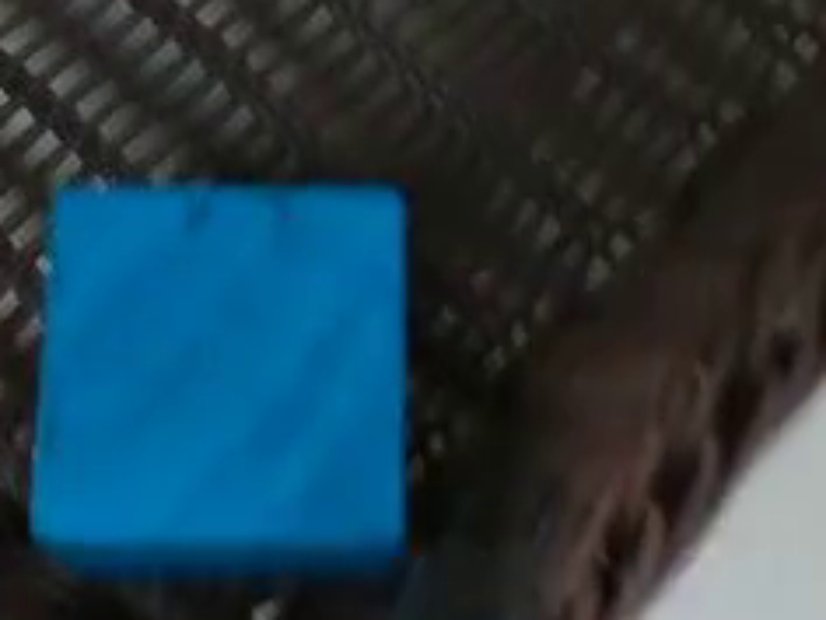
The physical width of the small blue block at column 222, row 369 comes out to 5 centimetres.
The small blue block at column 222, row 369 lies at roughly 31 centimetres from the camera.
